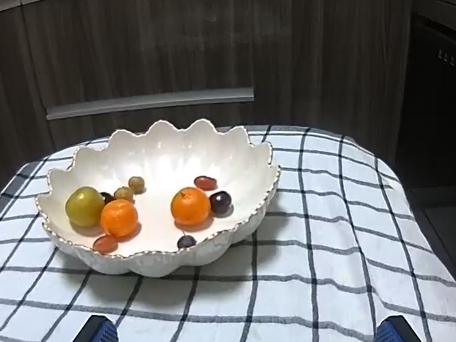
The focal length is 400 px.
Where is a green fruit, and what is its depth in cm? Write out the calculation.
Pixel: (83, 205)
Edges: (80, 187), (90, 230)
Span in the image = √((90 − 80)² + (230 − 187)²) = 44 px
Physical span ≈ 5.1 cm
Depth = focal length × physical span ÷ span in the image = 400 × 5.1 ÷ 44 = 46.4 cm
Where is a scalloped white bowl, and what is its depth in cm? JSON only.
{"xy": [215, 159], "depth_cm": 53.9}
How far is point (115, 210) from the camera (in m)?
0.431
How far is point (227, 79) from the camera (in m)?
0.974
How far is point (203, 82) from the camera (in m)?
0.977
